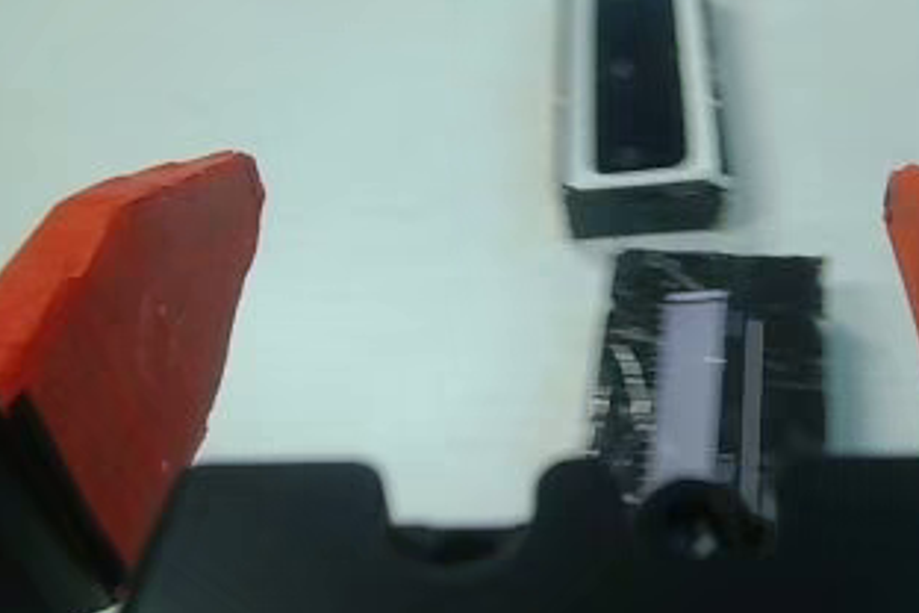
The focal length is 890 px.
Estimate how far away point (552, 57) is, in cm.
34.1
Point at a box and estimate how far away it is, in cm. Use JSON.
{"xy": [575, 157], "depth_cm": 27.8}
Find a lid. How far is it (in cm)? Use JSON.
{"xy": [708, 378], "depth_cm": 22.0}
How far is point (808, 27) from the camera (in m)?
0.33
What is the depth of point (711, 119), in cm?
27.8
